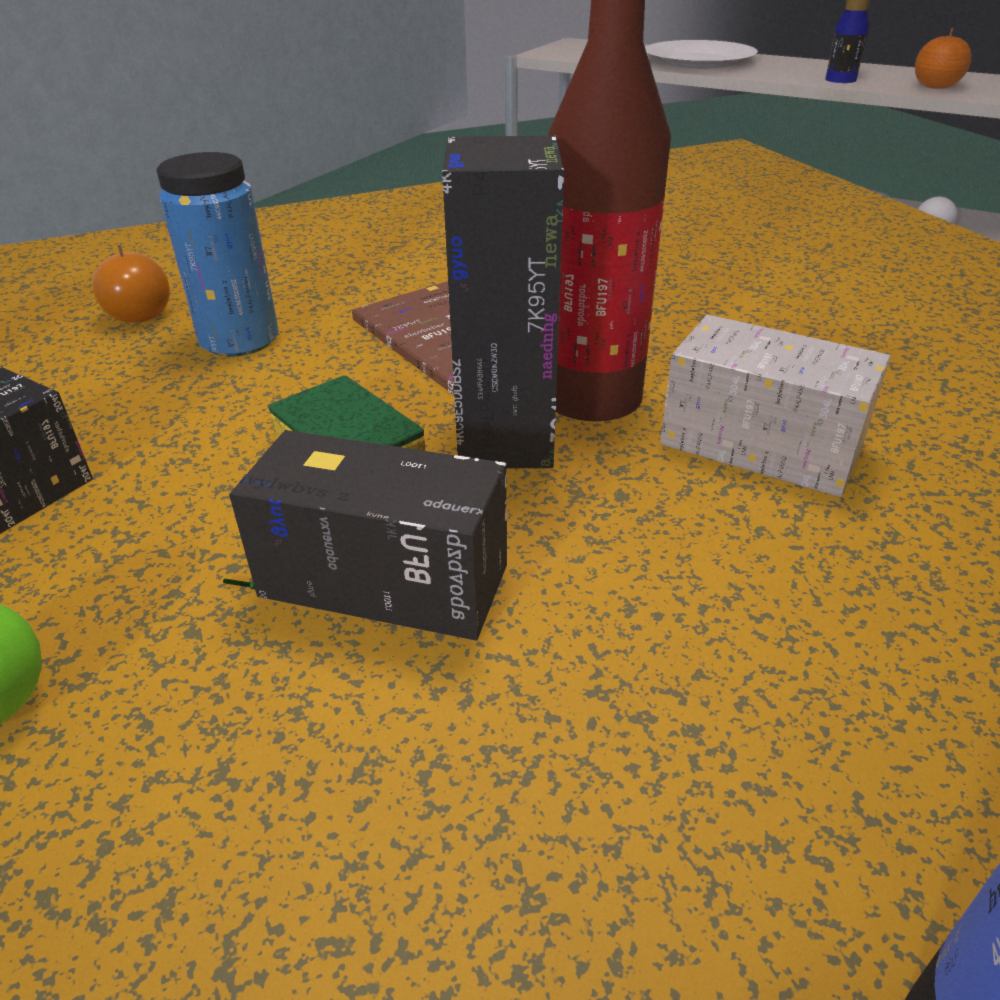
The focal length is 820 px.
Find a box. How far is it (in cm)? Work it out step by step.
Pixel: (504, 294)
Edge pixels: (449, 302), (558, 302)
Size in the image = 558 − 449 = 109 px
Actual size ≈ 6.3 cm
Distance from the camera = focal length × actual size ÷ size in the image = 820 × 6.3 ÷ 109 = 47.4 cm
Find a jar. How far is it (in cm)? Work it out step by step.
Pixel: (218, 251)
Edge pixels: (197, 153), (237, 355)
Size in the image = √((237 − 197)² + (355 − 153)²) = 206 px
Actual size ≈ 15.2 cm
Distance from the camera = focal length × actual size ÷ size in the image = 820 × 15.2 ÷ 206 = 60.5 cm
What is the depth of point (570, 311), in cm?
54.7
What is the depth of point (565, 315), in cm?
55.1
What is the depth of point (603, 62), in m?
0.467
